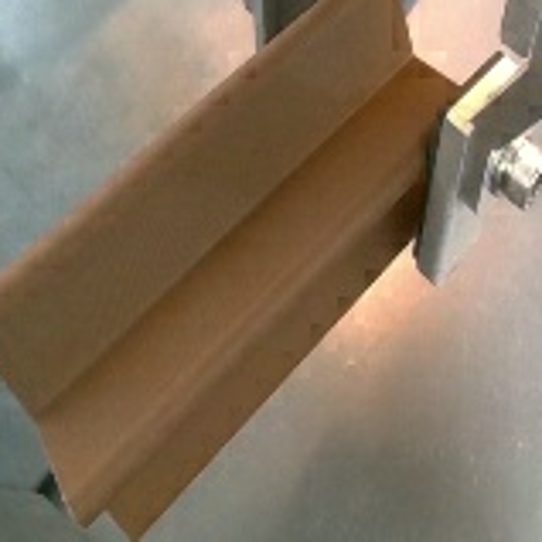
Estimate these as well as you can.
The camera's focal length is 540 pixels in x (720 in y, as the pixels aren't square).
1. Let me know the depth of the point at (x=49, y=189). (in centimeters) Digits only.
20.0
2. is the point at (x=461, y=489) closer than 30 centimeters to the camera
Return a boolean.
True
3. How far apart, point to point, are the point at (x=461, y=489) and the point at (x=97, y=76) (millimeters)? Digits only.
175
